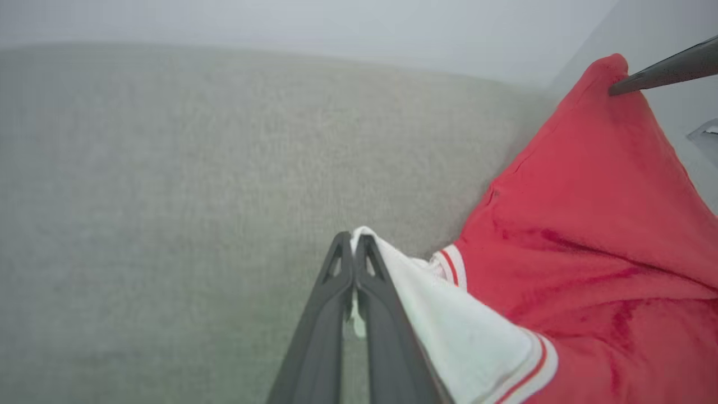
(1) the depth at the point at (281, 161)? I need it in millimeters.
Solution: The camera is 194 mm from the point at (281, 161).
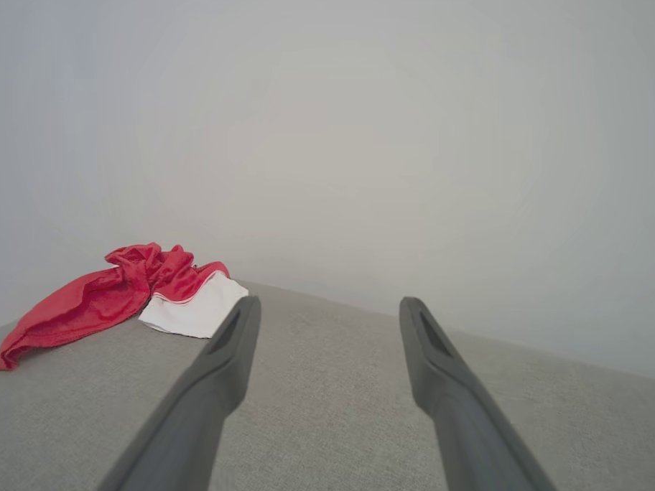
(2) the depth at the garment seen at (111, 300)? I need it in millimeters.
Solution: The camera is 480 mm from the garment seen at (111, 300).
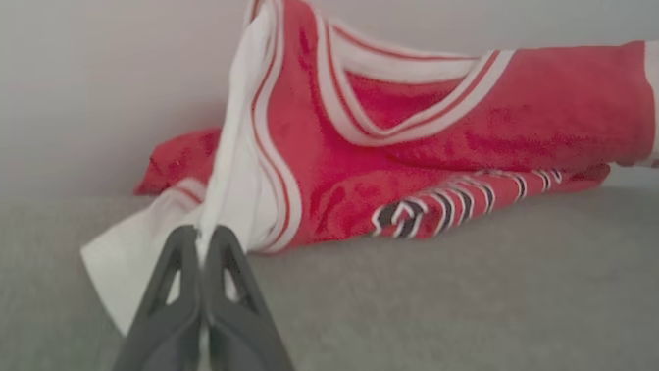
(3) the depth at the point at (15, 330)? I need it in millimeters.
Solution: The camera is 167 mm from the point at (15, 330).
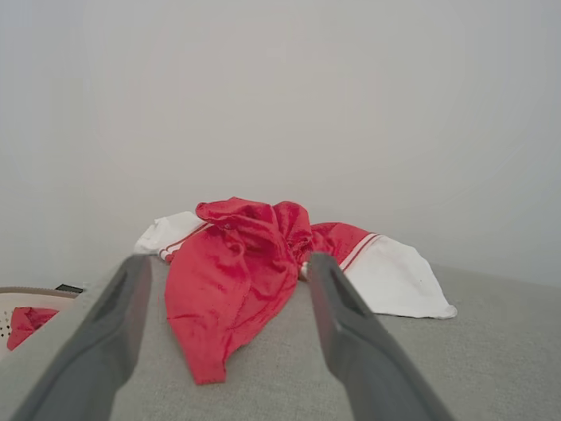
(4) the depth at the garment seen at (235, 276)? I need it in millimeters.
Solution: The camera is 372 mm from the garment seen at (235, 276).
